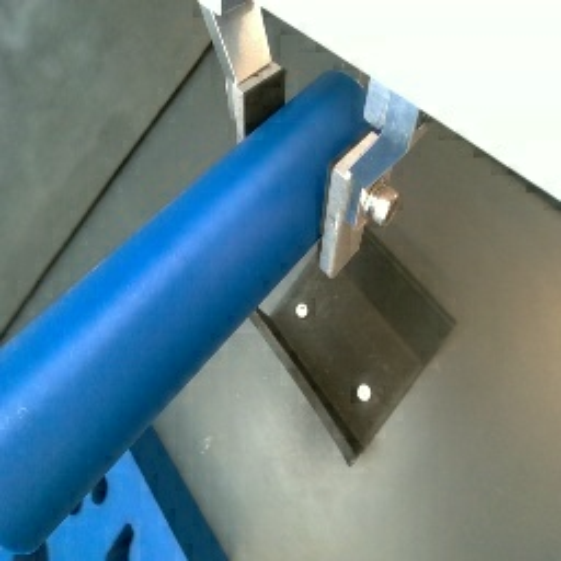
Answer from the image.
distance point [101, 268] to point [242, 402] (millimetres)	234
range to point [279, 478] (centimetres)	29.8
